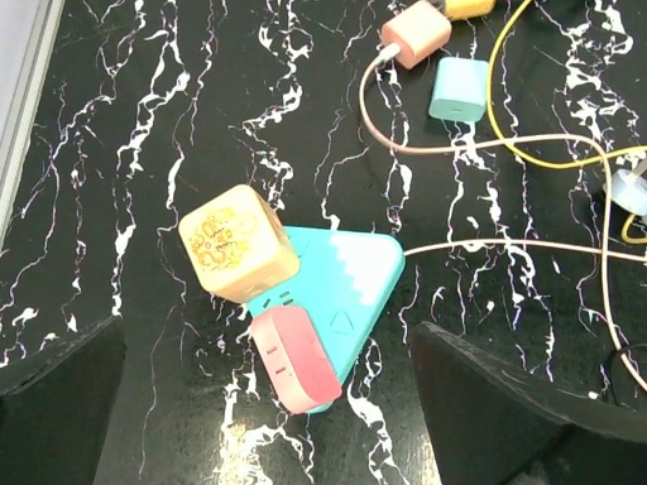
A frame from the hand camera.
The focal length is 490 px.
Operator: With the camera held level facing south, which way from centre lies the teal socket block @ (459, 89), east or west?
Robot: west
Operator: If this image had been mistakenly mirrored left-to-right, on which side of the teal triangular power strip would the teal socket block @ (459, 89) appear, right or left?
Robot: left
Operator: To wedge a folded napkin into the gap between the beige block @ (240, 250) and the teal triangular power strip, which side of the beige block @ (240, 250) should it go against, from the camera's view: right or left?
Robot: right
